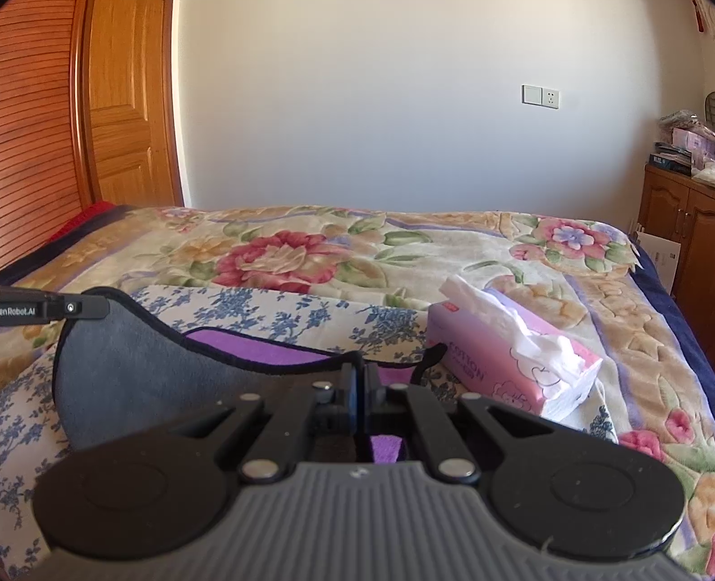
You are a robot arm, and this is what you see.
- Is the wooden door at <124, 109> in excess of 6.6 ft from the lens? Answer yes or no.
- no
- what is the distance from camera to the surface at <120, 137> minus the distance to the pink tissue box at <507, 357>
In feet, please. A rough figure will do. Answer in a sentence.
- The surface at <120, 137> is farther by 3 ft.
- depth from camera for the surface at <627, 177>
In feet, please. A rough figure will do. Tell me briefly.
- Around 4 ft.
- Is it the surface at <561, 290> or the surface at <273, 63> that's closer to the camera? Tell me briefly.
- The surface at <561, 290>, by the look of it.
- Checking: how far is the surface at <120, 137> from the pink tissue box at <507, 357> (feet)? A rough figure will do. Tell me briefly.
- Looks like 6 ft.
